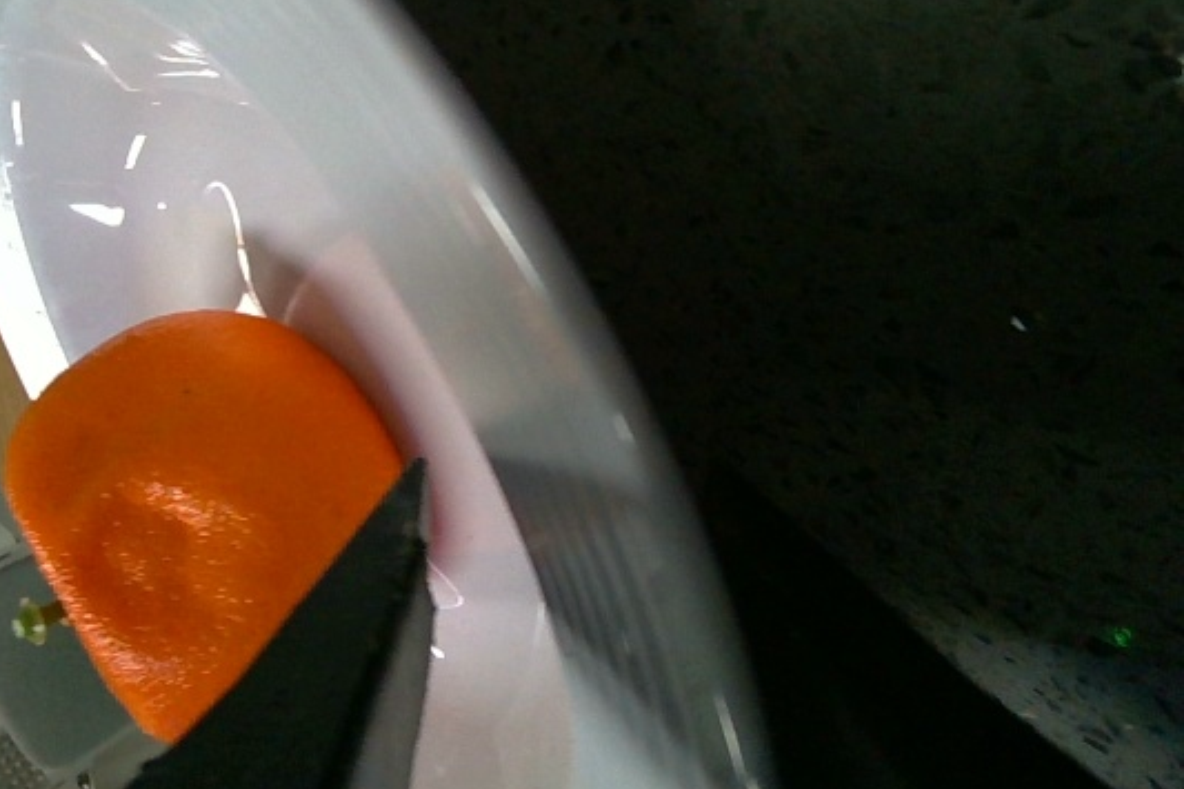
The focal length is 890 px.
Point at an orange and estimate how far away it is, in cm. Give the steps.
Location: (203, 461)
Endpoints: (67, 610), (323, 354)
Apparent size = √((323 - 67)² + (610 - 354)²) = 362 px
Physical size ≈ 5.5 cm
Distance = focal length × physical size / apparent size = 890 × 5.5 / 362 = 13.5 cm
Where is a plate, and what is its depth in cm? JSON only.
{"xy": [185, 105], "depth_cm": 15.3}
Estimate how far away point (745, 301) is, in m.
0.102
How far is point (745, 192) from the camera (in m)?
0.095
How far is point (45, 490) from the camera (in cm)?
13.7
